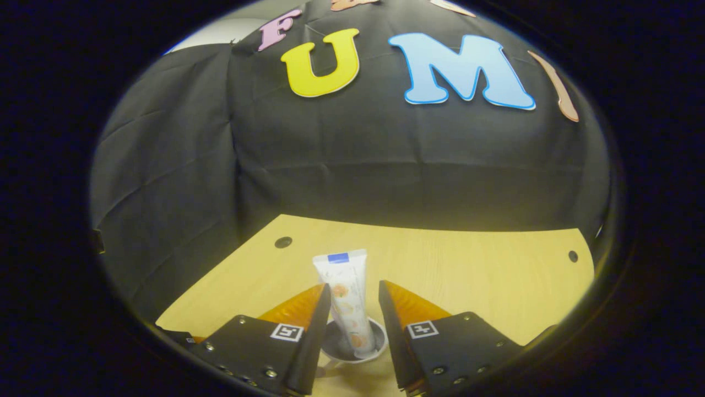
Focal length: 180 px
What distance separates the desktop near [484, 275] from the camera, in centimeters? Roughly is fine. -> Approximately 25 centimeters
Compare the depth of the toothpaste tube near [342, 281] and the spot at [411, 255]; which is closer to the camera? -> The toothpaste tube near [342, 281]
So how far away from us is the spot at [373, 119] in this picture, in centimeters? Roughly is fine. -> Approximately 45 centimeters
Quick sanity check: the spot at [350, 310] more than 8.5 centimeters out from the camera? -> Yes
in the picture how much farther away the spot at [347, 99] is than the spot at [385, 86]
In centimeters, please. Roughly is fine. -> Approximately 6 centimeters
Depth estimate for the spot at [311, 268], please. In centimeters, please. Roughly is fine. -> Approximately 36 centimeters
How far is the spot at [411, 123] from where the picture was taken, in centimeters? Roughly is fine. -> Approximately 41 centimeters
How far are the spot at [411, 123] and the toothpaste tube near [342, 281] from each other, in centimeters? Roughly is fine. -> Approximately 46 centimeters
